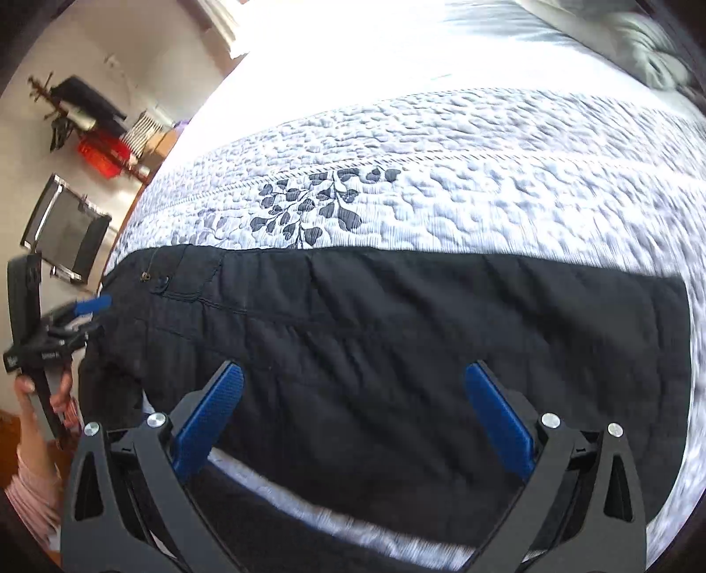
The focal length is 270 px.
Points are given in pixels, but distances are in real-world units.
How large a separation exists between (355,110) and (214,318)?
1.052 feet

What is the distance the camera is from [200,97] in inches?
61.32

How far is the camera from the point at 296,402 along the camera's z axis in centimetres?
18.0

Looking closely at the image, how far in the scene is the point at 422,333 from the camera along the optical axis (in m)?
0.17

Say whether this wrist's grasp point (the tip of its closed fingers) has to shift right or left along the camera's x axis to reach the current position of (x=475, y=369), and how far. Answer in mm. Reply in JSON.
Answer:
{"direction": "right", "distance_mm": 50}

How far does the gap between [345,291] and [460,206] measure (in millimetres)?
115

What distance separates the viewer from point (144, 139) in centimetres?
142.2

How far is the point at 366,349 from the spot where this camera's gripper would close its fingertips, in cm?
4.9

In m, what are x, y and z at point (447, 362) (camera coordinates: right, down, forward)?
(0.057, 0.045, 0.157)

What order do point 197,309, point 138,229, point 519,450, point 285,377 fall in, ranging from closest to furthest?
point 519,450
point 285,377
point 197,309
point 138,229

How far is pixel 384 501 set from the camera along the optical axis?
0.14m

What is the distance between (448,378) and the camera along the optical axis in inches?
6.03

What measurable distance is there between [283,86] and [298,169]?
0.36 m

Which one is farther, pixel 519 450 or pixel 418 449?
pixel 418 449

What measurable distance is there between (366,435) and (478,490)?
0.274 ft

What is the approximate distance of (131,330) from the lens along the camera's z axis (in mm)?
268

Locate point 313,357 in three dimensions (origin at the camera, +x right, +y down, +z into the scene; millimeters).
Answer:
(-29, 48, 187)

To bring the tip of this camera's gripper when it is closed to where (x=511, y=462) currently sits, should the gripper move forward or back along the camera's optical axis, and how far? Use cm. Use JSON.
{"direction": "back", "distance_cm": 6.5}

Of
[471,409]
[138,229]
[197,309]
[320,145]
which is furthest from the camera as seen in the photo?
[138,229]

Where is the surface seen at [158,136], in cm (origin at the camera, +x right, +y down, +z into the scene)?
(-160.2, -124.6, 150.7)

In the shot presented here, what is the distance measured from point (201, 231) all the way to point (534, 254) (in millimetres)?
384

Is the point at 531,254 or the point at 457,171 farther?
the point at 457,171

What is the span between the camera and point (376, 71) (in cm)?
35.6

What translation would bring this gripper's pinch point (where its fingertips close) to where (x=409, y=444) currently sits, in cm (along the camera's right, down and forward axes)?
(3.3, 6.0, 1.7)

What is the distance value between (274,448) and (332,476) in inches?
2.00

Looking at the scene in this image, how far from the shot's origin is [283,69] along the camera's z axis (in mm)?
528

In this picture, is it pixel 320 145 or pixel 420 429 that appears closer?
pixel 420 429
